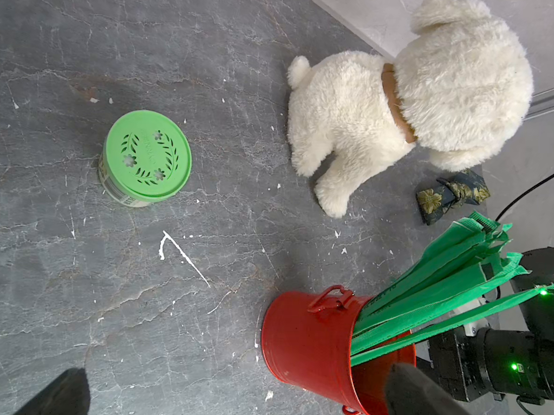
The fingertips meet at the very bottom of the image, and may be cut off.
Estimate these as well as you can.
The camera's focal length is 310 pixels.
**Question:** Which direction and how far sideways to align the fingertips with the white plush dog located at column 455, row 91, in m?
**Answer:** 0.194 to the right

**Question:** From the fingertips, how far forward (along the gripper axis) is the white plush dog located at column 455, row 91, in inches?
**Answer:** 9.2

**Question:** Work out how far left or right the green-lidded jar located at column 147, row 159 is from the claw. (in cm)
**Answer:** 7.0 to the left

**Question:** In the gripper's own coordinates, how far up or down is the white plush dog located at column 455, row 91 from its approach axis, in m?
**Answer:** 0.051 up

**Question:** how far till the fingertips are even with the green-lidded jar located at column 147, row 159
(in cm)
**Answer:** 17.0

